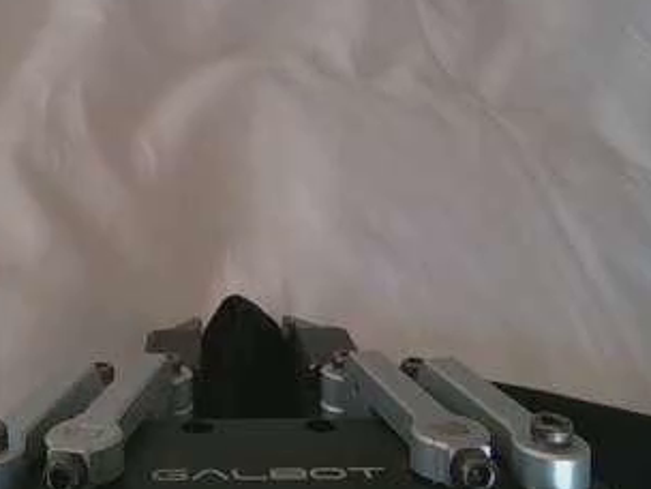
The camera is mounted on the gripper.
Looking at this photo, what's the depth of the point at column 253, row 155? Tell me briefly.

Roughly 27.6cm from the viewpoint.

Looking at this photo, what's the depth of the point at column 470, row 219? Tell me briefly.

Roughly 30.7cm from the viewpoint.

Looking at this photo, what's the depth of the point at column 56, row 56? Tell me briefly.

Roughly 26.8cm from the viewpoint.

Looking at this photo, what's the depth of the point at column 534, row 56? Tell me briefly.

Roughly 45.4cm from the viewpoint.

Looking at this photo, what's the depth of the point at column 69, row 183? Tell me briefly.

Roughly 22.4cm from the viewpoint.

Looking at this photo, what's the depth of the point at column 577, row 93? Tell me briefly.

Roughly 44.7cm from the viewpoint.

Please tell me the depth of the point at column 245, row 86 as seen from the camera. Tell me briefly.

Around 30.4cm.

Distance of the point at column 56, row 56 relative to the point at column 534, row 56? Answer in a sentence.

My estimate is 27.3cm.

